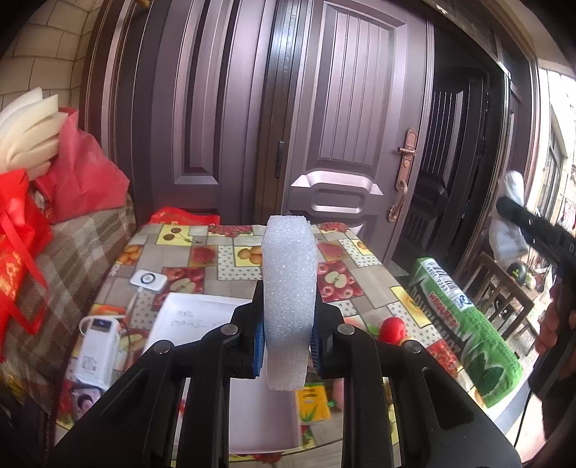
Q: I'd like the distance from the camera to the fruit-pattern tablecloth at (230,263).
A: 61.5 centimetres
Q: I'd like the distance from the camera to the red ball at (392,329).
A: 39.3 centimetres
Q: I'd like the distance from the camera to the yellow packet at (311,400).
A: 27.9 centimetres
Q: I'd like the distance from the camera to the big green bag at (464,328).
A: 48.6 centimetres
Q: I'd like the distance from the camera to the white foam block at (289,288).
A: 8.0 centimetres
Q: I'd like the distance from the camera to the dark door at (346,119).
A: 90.1 centimetres
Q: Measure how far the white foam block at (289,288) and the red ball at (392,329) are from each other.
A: 42.5 centimetres
